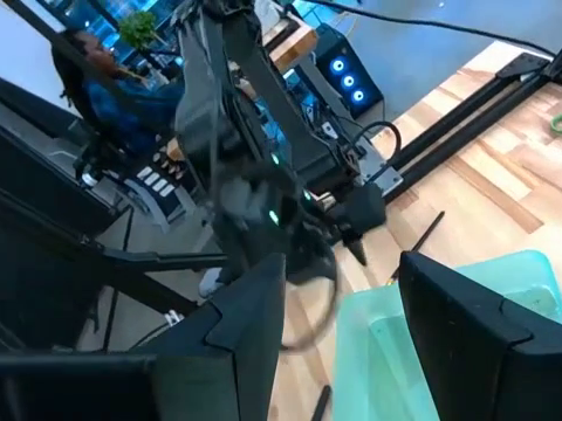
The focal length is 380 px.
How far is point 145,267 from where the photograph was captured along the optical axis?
24.27 inches

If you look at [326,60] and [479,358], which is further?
[326,60]

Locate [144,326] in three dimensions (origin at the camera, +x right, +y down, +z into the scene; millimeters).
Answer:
(-887, 763, 2583)

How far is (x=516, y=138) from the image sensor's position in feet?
1.803

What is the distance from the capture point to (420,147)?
0.650m

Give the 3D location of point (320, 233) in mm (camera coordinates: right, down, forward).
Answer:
(43, 24, 405)

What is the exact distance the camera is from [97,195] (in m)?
4.018

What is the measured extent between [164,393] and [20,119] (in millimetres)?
4478

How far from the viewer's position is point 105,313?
3.079 m

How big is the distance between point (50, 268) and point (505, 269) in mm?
3375

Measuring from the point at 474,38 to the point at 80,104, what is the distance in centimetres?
220.1

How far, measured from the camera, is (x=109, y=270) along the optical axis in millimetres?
602

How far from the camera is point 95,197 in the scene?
157.91 inches

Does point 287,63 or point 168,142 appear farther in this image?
point 168,142

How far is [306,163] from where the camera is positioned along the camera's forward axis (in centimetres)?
56.8

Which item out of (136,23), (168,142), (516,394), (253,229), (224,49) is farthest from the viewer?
(136,23)

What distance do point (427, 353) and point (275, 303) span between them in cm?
4.1

